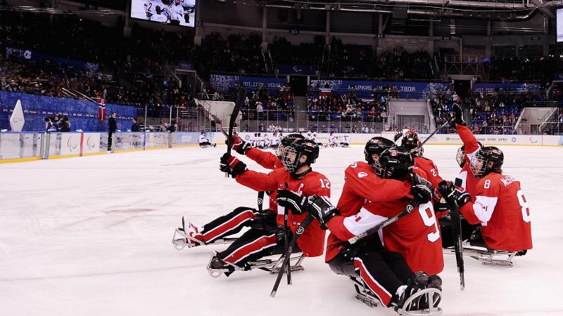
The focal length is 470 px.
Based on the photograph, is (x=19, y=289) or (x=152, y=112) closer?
(x=19, y=289)

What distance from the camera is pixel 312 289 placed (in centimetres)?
269

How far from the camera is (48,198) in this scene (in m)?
5.94

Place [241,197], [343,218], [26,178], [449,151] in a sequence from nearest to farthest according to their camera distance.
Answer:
1. [343,218]
2. [241,197]
3. [26,178]
4. [449,151]

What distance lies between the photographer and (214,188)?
23.2 feet

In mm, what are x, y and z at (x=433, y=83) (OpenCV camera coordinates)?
(10565, -5197, 32750)

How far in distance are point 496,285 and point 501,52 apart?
37328 mm

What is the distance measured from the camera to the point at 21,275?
284 centimetres

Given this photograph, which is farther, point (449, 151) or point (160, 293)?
point (449, 151)

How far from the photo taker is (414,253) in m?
2.51

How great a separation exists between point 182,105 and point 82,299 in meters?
24.8

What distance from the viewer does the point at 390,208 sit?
7.98 ft

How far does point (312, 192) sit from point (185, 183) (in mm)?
5133

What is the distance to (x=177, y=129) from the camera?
22.5 m

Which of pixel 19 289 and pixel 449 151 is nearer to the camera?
pixel 19 289

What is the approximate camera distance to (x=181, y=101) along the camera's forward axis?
2686 centimetres

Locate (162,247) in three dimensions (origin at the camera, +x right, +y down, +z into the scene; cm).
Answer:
(-91, 69, 361)

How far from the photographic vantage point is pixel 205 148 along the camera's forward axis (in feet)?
68.5

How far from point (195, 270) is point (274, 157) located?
125 centimetres

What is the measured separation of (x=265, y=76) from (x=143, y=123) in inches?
546

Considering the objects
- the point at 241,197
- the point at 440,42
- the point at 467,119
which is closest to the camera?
the point at 241,197

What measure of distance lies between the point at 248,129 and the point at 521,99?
1871cm

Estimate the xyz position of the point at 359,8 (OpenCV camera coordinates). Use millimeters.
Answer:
(5367, -10321, 32594)
